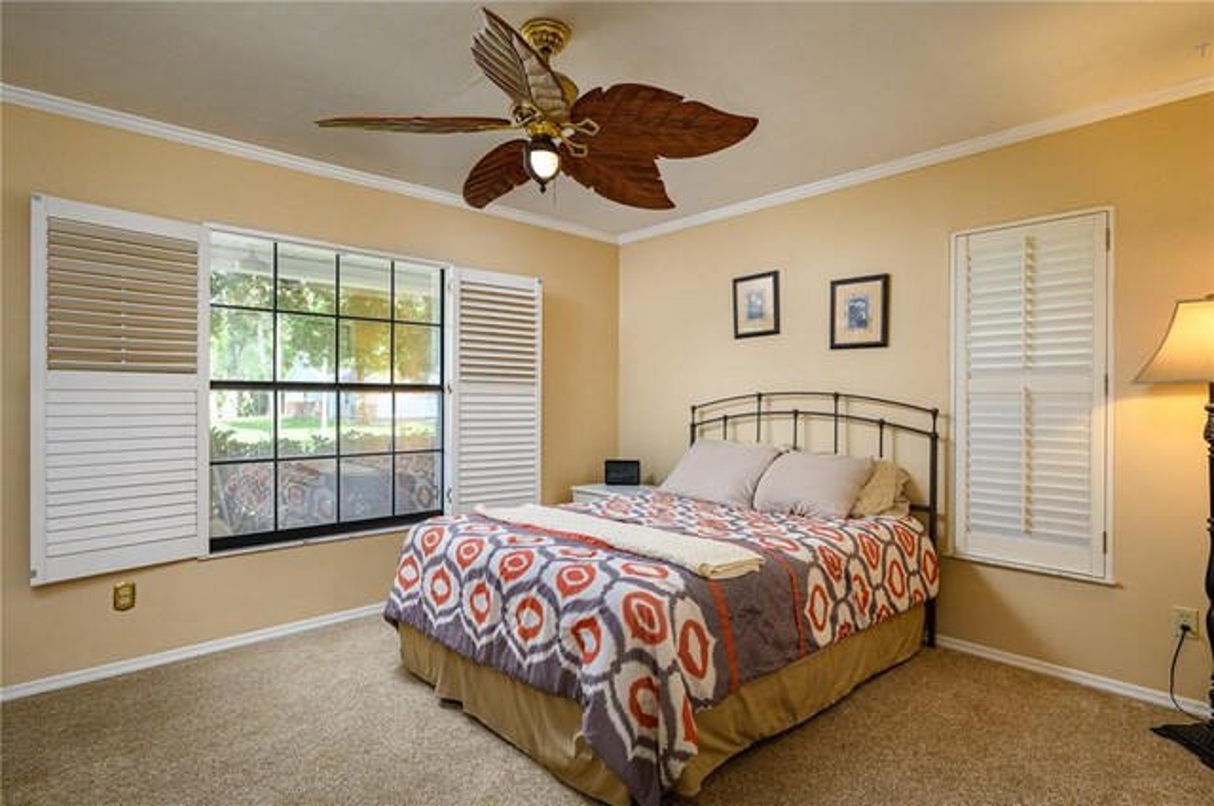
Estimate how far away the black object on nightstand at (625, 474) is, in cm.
458.6
